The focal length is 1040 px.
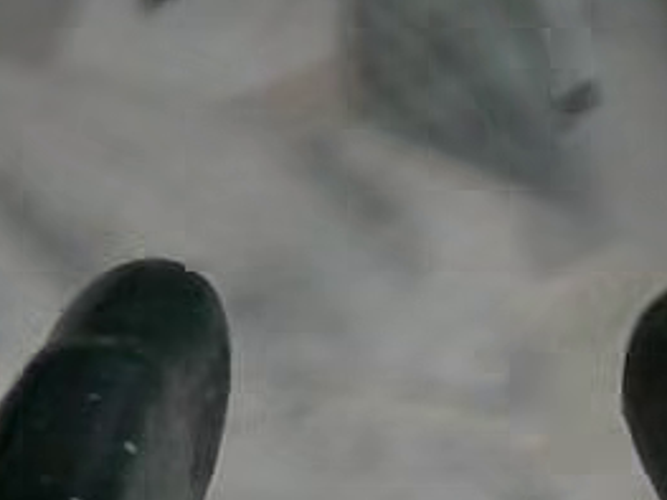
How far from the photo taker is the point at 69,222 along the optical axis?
2.938ft

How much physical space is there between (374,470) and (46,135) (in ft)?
1.360

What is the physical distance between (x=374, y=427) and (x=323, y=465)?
0.197 ft

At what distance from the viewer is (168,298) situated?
9.2cm

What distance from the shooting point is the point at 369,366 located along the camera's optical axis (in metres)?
0.915

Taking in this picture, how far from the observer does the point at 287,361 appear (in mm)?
889

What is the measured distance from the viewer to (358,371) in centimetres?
90.8

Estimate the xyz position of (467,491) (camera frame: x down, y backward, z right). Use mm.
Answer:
(206, -885, 116)

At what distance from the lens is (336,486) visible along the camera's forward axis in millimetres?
846

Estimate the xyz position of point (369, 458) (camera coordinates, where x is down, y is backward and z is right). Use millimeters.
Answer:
(174, -869, 31)

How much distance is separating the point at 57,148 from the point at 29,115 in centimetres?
4.3

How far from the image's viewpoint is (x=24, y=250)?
0.871m

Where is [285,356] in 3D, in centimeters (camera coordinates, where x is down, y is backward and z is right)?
(9.1, -89.1, -4.0)

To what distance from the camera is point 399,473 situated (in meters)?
0.871

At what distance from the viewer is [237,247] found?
3.064 feet

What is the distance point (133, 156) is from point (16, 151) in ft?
0.336
